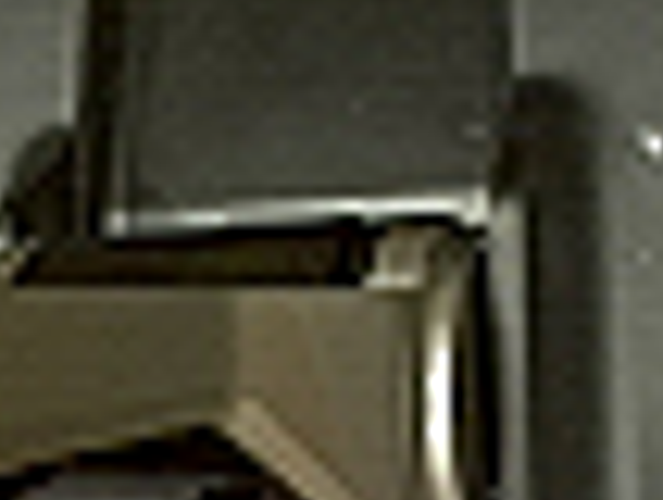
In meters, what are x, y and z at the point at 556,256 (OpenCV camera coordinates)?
(0.077, 0.002, 0.390)

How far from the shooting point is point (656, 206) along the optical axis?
0.389 m

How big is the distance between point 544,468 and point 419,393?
62 mm

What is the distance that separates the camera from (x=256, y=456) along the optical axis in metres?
0.272

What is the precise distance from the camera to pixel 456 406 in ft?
1.117

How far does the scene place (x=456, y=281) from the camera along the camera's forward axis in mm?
346

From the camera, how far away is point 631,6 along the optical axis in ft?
1.326

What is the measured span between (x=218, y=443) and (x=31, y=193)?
0.843 ft

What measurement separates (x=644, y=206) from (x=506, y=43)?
8.4 cm

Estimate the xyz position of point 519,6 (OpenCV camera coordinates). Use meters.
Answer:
(0.069, -0.090, 0.420)

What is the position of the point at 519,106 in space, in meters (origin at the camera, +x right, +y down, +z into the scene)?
(0.068, -0.052, 0.412)

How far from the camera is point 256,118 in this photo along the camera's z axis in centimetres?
49.9

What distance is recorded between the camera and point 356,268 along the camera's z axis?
0.347 metres

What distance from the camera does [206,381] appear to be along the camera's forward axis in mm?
249

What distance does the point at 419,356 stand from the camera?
0.335m
